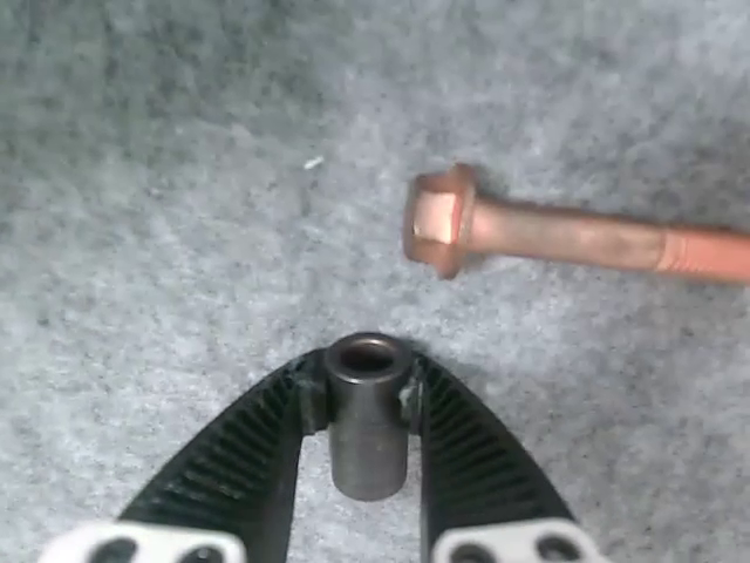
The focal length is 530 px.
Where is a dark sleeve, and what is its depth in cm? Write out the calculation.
Position in the image: (366, 440)
Edge pixels: (328, 417), (409, 417)
Apparent span = 409 − 328 = 81 px
Actual span ≈ 1.8 cm
Depth = focal length × actual span ÷ apparent span = 530 × 1.8 ÷ 81 = 11.8 cm
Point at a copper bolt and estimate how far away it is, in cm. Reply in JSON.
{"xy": [551, 235], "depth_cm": 9.5}
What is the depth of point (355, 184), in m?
0.102
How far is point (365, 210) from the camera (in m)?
0.104
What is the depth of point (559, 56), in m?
0.090
